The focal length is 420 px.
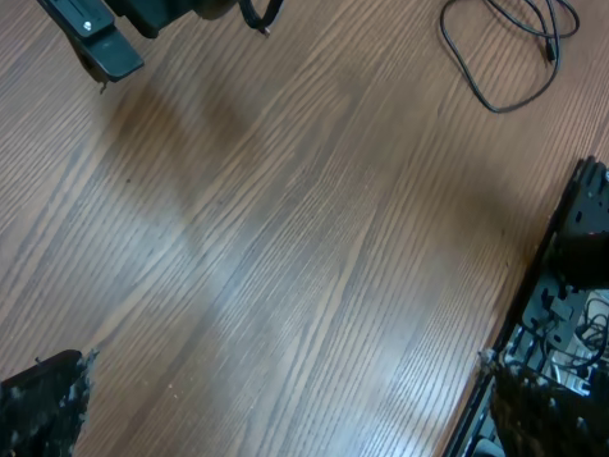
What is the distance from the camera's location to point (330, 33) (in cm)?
48.7

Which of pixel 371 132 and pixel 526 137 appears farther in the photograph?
pixel 526 137

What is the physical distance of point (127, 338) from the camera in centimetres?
38.2

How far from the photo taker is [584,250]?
44.9cm

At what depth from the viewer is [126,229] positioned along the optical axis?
1.299 ft

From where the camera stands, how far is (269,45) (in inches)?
18.25

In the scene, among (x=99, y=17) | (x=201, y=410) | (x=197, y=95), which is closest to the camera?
(x=99, y=17)

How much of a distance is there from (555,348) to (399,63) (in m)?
0.379

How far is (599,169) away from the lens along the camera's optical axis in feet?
1.757

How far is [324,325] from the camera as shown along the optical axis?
435 mm

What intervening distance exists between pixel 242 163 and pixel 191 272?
124mm

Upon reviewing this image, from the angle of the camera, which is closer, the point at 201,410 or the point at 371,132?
the point at 201,410

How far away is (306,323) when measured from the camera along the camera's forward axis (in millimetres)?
430

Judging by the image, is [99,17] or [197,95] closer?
[99,17]

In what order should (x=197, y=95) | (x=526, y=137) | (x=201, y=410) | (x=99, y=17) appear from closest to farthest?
(x=99, y=17) → (x=201, y=410) → (x=197, y=95) → (x=526, y=137)

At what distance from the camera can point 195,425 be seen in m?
0.387

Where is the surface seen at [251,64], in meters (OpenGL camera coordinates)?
(-0.059, 0.179, -0.455)

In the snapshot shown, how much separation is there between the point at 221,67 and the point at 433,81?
0.842ft

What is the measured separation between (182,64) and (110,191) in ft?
0.502

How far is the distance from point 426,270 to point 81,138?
1.272 ft

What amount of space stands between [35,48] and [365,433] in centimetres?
50.8

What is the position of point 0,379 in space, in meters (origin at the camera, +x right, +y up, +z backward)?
(-0.264, -0.131, -0.351)

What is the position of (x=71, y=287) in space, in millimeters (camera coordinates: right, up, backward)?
(-215, -54, -376)
